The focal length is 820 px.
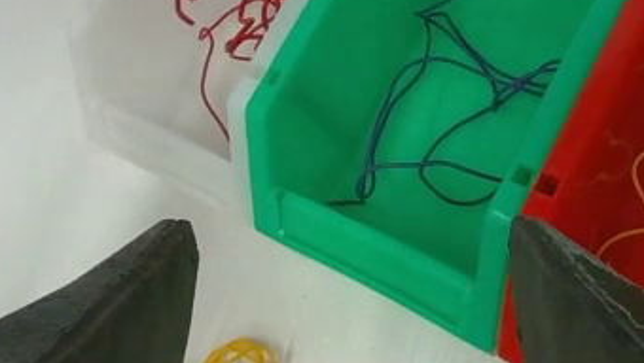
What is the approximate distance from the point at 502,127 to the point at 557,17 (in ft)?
0.189

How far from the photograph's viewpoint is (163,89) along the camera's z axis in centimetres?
44.9

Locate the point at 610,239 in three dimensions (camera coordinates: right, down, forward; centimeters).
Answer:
(11.5, 2.3, 32.2)

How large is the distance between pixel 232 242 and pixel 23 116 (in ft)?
0.595

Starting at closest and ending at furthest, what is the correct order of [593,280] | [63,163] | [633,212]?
[593,280]
[633,212]
[63,163]

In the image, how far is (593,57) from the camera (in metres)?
0.274

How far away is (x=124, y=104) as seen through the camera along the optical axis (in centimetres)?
42.9

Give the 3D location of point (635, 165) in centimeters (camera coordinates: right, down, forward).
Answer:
(12.5, -0.7, 31.9)

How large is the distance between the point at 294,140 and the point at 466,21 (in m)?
0.108

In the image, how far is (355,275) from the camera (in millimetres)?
334

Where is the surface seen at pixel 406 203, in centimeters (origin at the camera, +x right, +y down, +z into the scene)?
(3.8, 0.9, 36.8)

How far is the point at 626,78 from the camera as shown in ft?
0.894

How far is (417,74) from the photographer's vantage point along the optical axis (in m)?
0.383

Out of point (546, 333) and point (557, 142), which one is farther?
point (557, 142)

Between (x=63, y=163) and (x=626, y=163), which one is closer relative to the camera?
(x=626, y=163)

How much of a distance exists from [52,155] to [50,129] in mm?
18

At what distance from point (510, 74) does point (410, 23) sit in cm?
5.3

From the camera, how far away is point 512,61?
36.9 centimetres

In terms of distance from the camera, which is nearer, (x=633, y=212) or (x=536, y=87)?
(x=633, y=212)

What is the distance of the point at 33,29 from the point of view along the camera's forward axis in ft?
1.732

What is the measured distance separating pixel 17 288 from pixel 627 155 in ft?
1.072

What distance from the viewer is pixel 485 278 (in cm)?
28.7

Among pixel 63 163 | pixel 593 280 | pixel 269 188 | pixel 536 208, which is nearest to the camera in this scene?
pixel 593 280
